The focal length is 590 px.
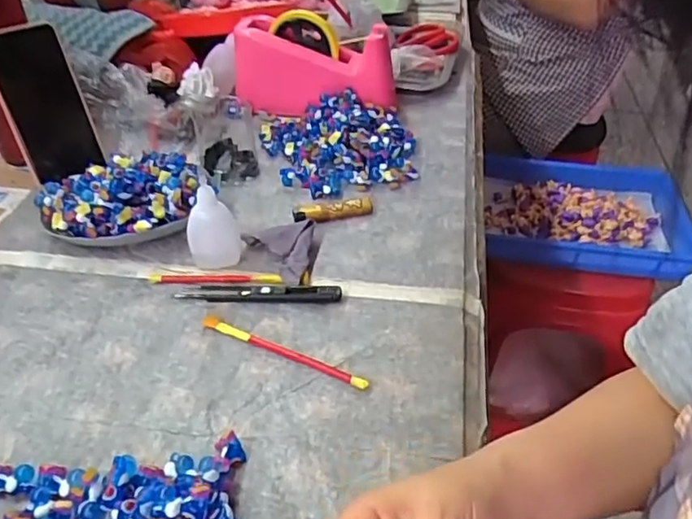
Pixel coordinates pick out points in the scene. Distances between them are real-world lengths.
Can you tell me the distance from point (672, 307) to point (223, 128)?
1.852ft

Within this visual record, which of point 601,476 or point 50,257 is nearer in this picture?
point 601,476

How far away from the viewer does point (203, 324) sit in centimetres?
48.3

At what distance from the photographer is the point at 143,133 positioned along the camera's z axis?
27.34 inches

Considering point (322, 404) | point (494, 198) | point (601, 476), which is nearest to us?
point (601, 476)

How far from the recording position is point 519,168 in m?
1.101

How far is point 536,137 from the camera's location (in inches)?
47.63

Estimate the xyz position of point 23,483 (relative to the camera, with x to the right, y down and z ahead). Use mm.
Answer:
(-208, 144, 375)

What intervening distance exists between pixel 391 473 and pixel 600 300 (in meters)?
0.688

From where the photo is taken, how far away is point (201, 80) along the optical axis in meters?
0.742

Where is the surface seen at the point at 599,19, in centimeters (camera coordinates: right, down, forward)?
(44.9, -42.7, 104.2)

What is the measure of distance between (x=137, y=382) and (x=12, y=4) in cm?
43.9

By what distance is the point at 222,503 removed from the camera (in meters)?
0.355

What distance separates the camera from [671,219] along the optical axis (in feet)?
3.496

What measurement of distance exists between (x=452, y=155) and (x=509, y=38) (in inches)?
24.25

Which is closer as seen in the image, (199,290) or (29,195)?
(199,290)

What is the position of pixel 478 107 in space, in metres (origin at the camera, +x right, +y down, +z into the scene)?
(0.176, -0.202, 0.781)

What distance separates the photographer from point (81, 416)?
1.382ft

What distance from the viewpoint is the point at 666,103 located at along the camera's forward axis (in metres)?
2.419

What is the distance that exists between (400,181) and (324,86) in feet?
0.687

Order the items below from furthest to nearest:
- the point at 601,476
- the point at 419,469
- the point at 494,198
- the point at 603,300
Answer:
the point at 494,198 > the point at 603,300 > the point at 419,469 > the point at 601,476

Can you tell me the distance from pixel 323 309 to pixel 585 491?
0.239 m

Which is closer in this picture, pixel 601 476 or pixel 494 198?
pixel 601 476
